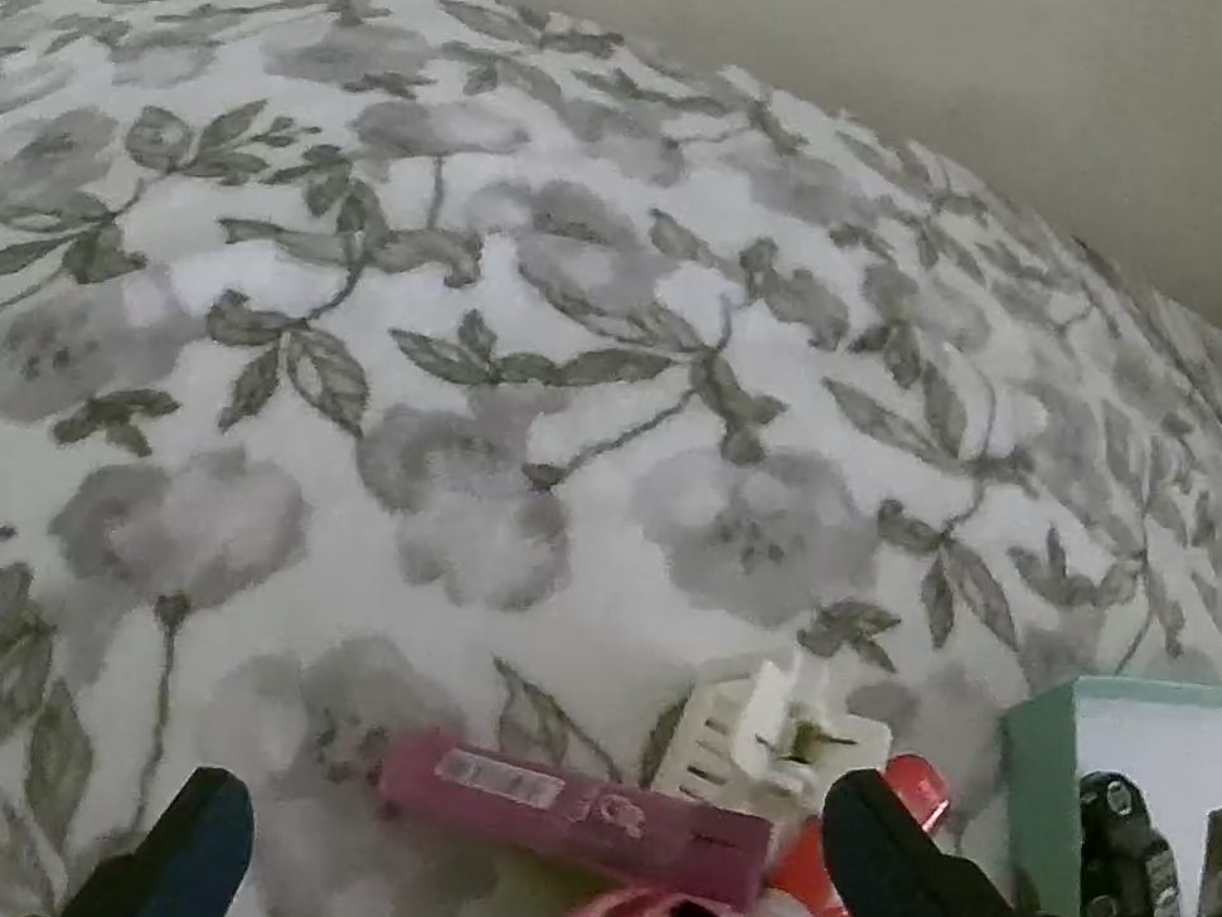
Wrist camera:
Any idea how wide the pink lighter @ (664, 842) is?

1.7 cm.

Depth reading at the pink lighter @ (664, 842)?
[a] 114.6 cm [b] 13.7 cm [c] 27.8 cm [d] 56.4 cm

b

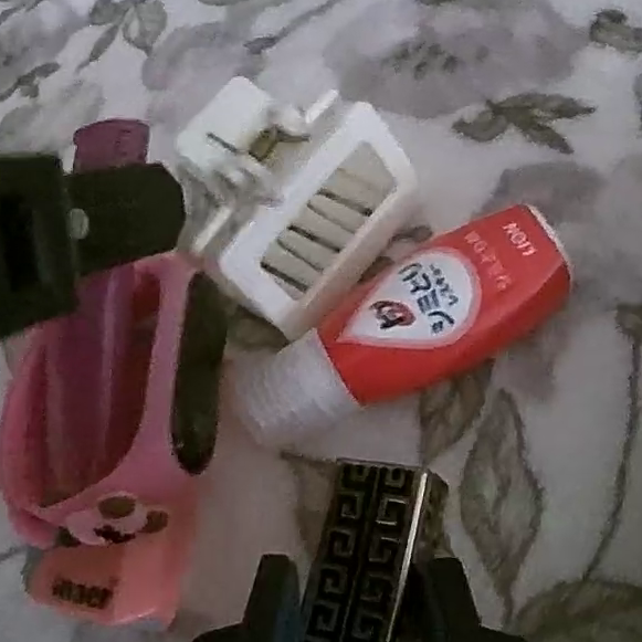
Any idea how wide the red tube is?
[a] 2.5 cm [b] 4.3 cm [c] 1.4 cm

a

Depth reading at the red tube?
[a] 39.4 cm [b] 7.6 cm [c] 13.2 cm [d] 22.8 cm

c

